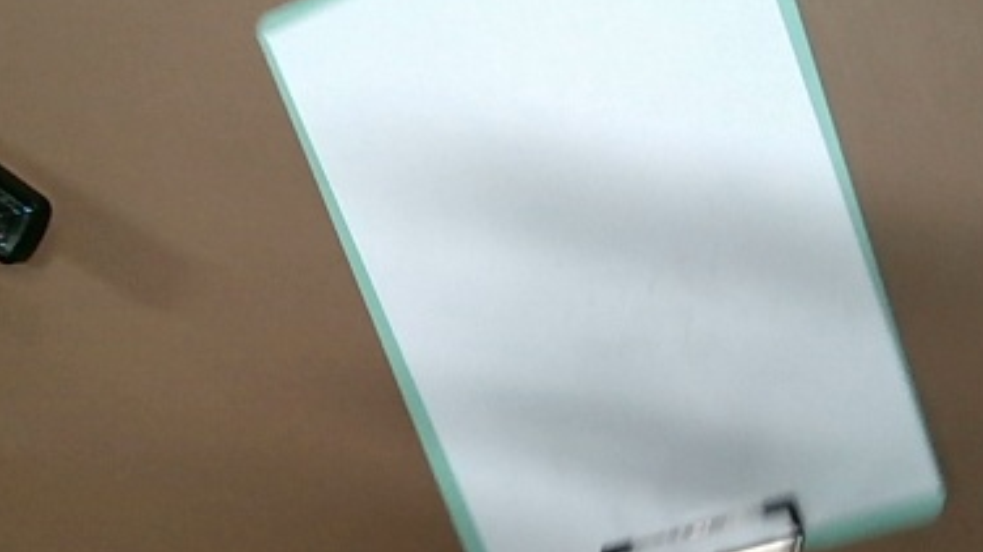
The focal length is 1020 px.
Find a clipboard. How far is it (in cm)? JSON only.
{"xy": [560, 119], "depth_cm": 43.8}
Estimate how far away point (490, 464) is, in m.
0.486
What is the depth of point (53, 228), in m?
0.498
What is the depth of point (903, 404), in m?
0.441
